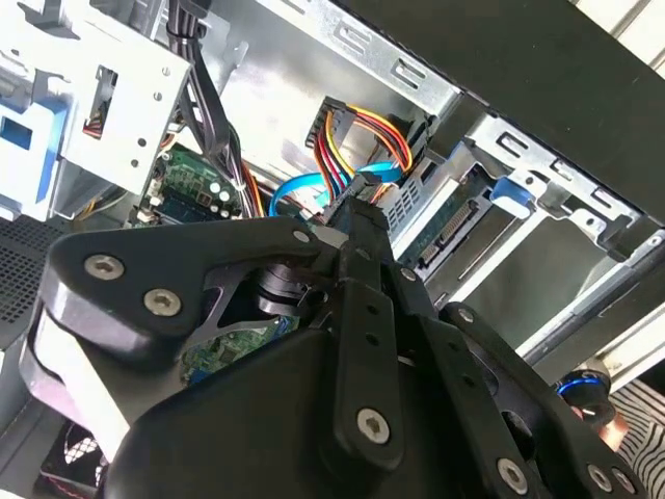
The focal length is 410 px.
With the spot at pixel (318, 382) set to zero depth, the spot at pixel (80, 44) sits at 67 mm.
From the camera's viewpoint, the farther of the spot at pixel (645, 357) and the spot at pixel (574, 67) is the spot at pixel (645, 357).
The spot at pixel (508, 476) appears at a camera distance of 66 mm.
A straight line from the spot at pixel (508, 476) to the spot at pixel (80, 44) would be 176 mm long.
Looking through the camera, the spot at pixel (460, 387) is about 82 mm away.
In camera coordinates, the spot at pixel (439, 371) has a depth of 86 mm.
